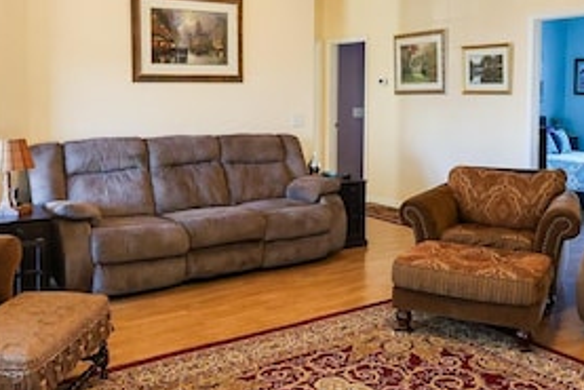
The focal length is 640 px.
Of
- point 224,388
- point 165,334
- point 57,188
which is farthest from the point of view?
point 57,188

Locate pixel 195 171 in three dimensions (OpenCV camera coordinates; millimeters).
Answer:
(-740, -198, 5059)

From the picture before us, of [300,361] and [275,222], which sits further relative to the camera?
[275,222]

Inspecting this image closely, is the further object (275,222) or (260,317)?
(275,222)

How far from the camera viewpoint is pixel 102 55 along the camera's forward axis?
4.93 meters

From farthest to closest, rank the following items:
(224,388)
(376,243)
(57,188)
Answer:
(376,243), (57,188), (224,388)

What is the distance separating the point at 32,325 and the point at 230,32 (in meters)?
3.41

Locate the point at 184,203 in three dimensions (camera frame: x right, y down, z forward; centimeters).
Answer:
(-79, 5, 490)

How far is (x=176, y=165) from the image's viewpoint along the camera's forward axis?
5.01m

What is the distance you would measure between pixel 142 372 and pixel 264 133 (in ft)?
9.39

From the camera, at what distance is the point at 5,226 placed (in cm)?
409

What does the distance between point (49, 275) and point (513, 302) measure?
2.84m

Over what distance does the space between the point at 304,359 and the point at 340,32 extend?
5.43 meters

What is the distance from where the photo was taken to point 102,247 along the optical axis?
161 inches

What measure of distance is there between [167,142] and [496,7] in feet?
10.7

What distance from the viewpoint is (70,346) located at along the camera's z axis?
8.55 ft

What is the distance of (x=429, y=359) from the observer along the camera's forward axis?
3.16m

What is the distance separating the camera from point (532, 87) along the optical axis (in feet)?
18.2

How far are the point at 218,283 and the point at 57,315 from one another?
6.12 feet

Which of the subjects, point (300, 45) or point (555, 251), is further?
point (300, 45)

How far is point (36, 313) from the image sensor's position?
2.71 metres

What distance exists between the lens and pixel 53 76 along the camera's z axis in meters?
4.80

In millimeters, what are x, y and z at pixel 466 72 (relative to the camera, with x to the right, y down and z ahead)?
(1745, -1219, 6122)
